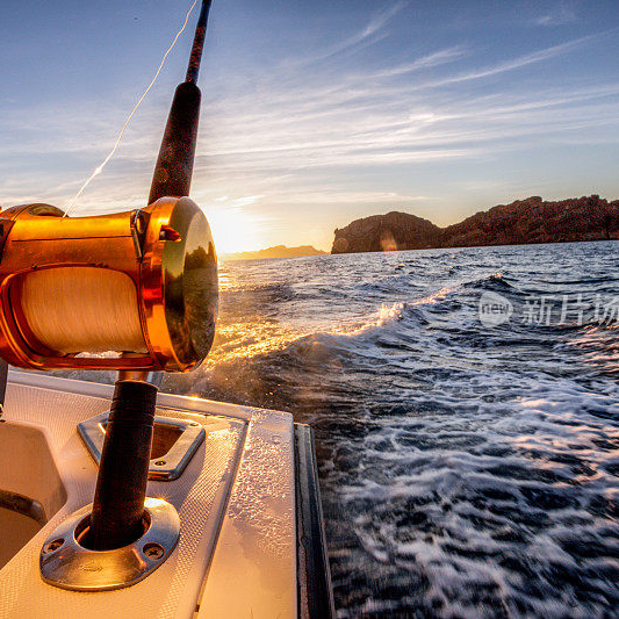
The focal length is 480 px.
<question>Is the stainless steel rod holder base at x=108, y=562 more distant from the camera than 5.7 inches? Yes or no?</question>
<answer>Yes.</answer>
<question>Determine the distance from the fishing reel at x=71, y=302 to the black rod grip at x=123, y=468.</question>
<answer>About 11.3 centimeters.</answer>
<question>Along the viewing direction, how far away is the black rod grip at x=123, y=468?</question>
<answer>About 31.1 centimeters.</answer>
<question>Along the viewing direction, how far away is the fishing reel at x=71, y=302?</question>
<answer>About 29.4 centimeters.</answer>
